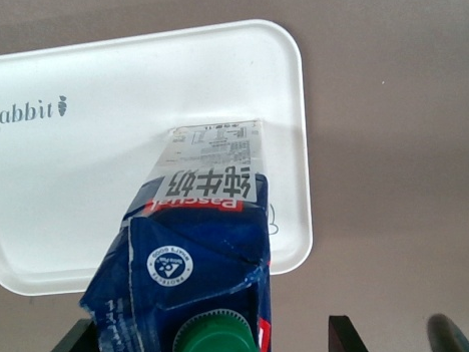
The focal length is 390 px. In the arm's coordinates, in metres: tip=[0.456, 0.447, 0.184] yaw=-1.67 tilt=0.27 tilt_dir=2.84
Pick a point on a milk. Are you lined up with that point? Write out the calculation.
Milk: at (192, 286)
Going straight down, the gripper lands at: (214, 323)
Gap right in the image ≈ -0.006 m
Gap up in the image ≈ 0.027 m
Image right, in the arm's axes = (cos(yaw), sin(yaw)) = (cos(-1.67), sin(-1.67)) = (-0.099, -0.995)
Image up, in the arm's axes = (-sin(yaw), cos(yaw)) = (0.995, -0.099)
Move = gap right × image right + gap up × image up = -0.006 × (-0.099, -0.995) + 0.027 × (0.995, -0.099) = (0.027, 0.003) m
Goal = tip + move = (0.456, 0.447) + (0.027, 0.003) = (0.483, 0.450) m
Length of the move = √(0.027² + 0.003²) = 0.027 m
Lined up (within 0.02 m)? 0.027 ≥ 0.02, so no
